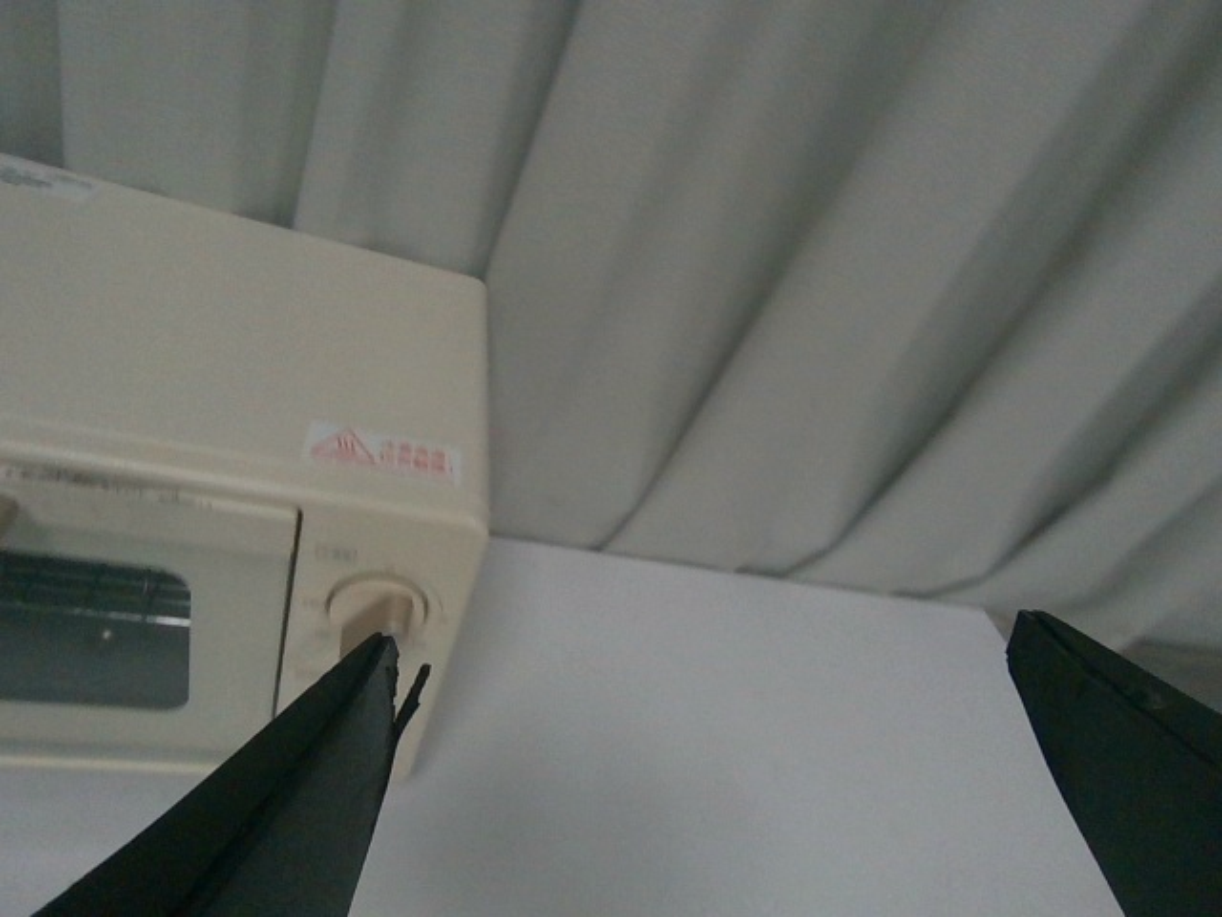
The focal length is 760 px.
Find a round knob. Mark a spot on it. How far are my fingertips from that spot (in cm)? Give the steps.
Where the fingertips would meet: pixel (671, 638), depth ≈ 10.0 cm
Round knob: pixel (367, 606), depth ≈ 27.7 cm
Forward = object depth - fingertip depth = 27.7 - 10.0 = 17.7 cm
Right of the fingertips ≈ -9.7 cm
Down from the fingertips ≈ 2.8 cm
Distance = sqrt(forward^2 + right^2 + down^2) = sqrt(17.7^2 + (-9.7)^2 + 2.8^2) = 20.4 cm
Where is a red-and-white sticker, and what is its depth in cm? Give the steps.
Pixel: (333, 444)
Edge pixels: (307, 440), (459, 465)
Apparent span = sqrt((459 - 307)^2 + (465 - 440)^2) = 154 px
Physical span ≈ 5.3 cm
Depth = focal length * physical span / apparent span = 760 * 5.3 / 154 = 26.2 cm
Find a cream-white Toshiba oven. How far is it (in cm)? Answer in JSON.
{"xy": [167, 444], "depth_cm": 23.8}
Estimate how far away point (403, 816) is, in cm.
37.9
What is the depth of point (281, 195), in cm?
37.3
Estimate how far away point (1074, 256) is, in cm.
42.2
